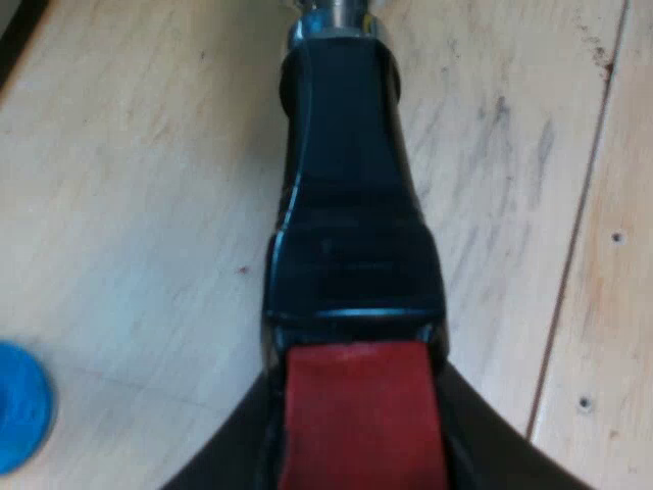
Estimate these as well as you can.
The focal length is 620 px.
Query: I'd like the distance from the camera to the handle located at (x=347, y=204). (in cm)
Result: 9.7 cm.
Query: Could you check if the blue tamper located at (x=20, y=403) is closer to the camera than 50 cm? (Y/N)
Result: Y.
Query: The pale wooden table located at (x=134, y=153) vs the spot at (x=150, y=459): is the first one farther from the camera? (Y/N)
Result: Y.
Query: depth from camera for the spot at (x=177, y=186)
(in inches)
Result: 10.2 in.
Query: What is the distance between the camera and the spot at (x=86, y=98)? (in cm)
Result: 27.1 cm.
